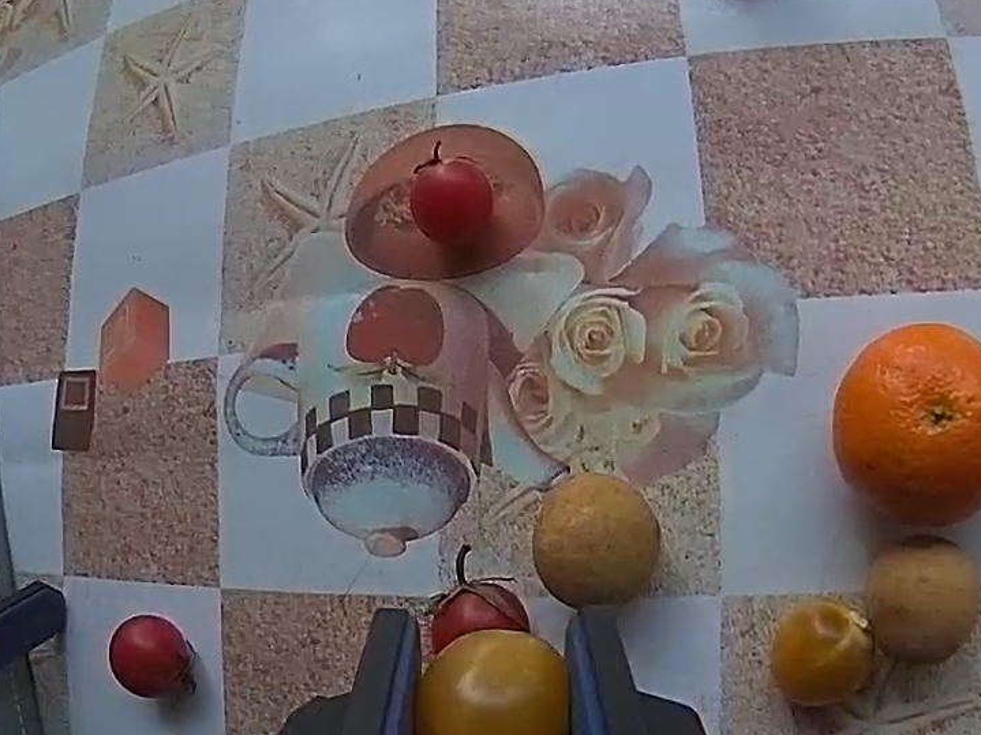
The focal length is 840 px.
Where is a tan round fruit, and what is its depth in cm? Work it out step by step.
Pixel: (594, 543)
Opposite edges: (534, 540), (659, 540)
Size in the image = 659 - 534 = 125 px
Real size ≈ 2.5 cm
Distance = focal length · real size / size in the image = 840 · 2.5 / 125 = 16.8 cm
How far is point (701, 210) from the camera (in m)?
0.184
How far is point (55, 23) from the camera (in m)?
0.273
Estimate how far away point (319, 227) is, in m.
0.218
